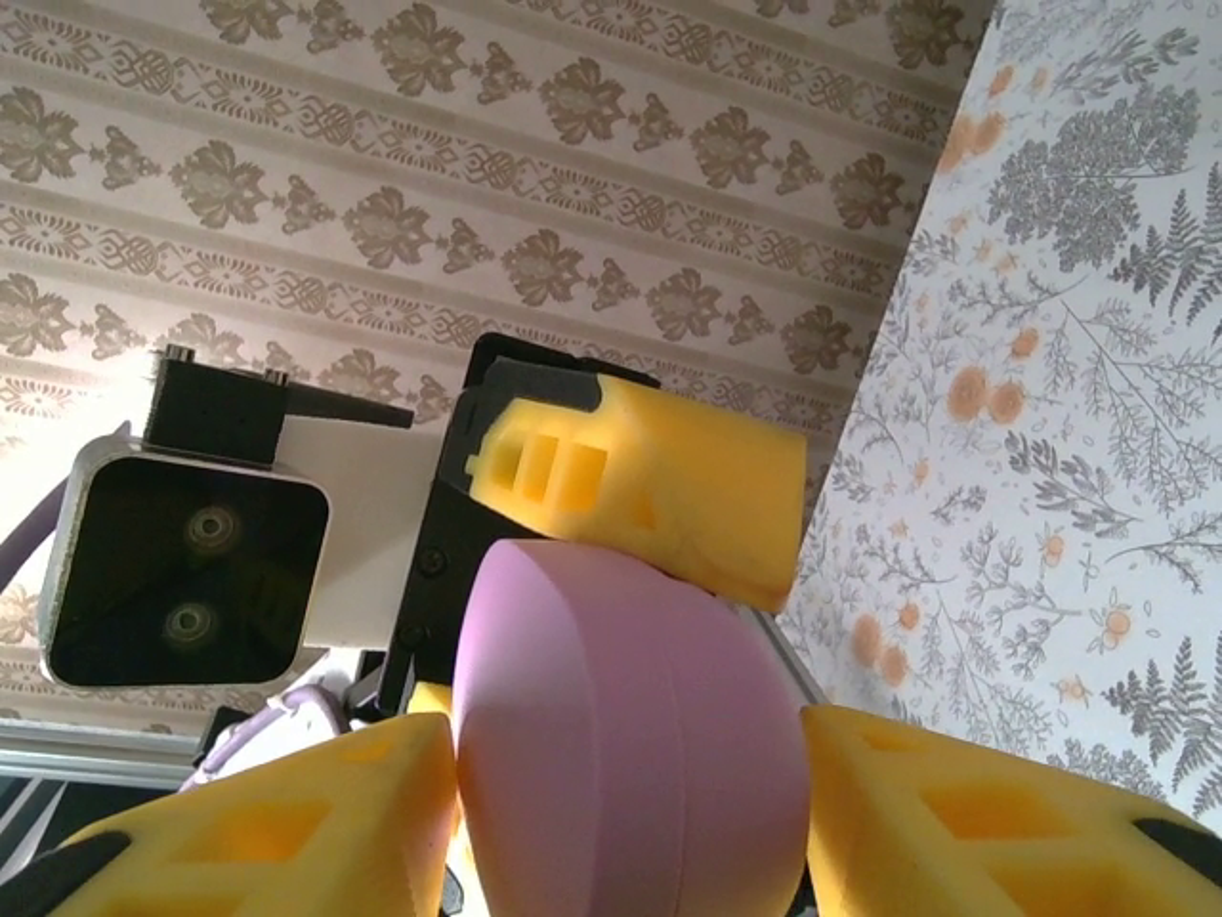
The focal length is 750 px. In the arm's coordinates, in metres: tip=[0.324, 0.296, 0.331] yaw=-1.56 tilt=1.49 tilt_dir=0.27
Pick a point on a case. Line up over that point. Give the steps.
Case: at (631, 726)
Where the gripper would land: (626, 742)
Error right in the image ≈ 0.022 m
Error up in the image ≈ -0.010 m, after correcting for the viewing angle (in raw pixels, the point is above the landing spot)
Image right, in the arm's axes = (cos(yaw), sin(yaw)) = (cos(-1.56), sin(-1.56)) = (0.011, -1.000)
Image up, in the arm's axes = (-sin(yaw), cos(yaw)) = (1.000, 0.011)
Move = error right × image right + error up × image up = 0.022 × (0.011, -1.000) + (-0.010) × (1.000, 0.011) = (-0.010, -0.022) m
Target = tip + move = (0.324, 0.296) + (-0.010, -0.022) = (0.314, 0.274) m
Length of the move = √((-0.010)² + (-0.022)²) = 0.024 m
Lined up to begin with (within 0.02 m)? 0.024 ≥ 0.02, so no
